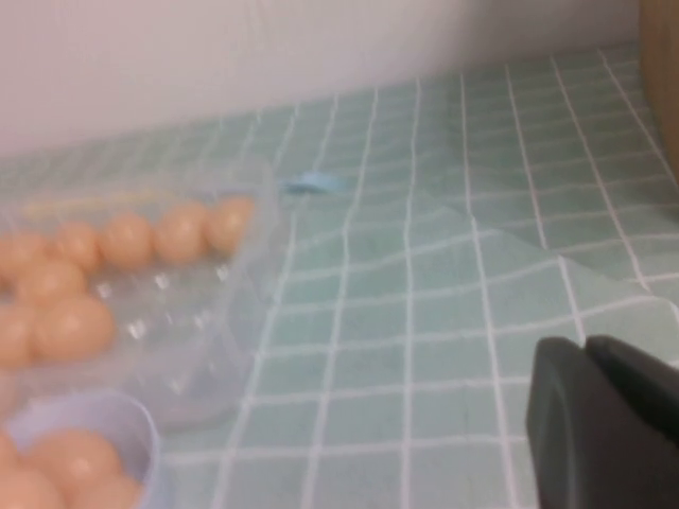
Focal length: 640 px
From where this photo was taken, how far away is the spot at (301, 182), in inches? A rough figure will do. 23 in
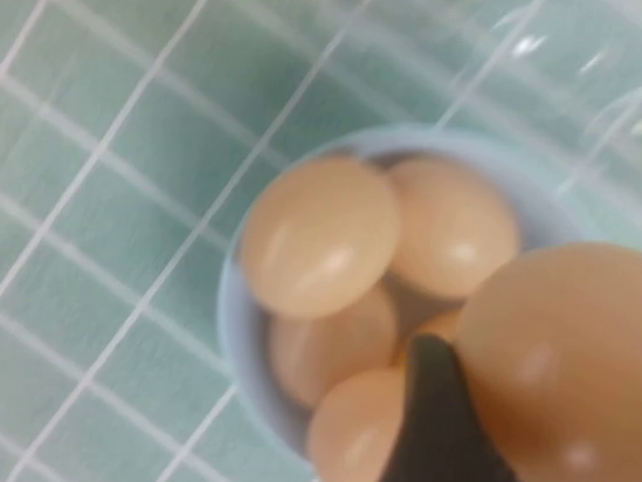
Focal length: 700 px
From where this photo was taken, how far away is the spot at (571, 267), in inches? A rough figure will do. 4 in
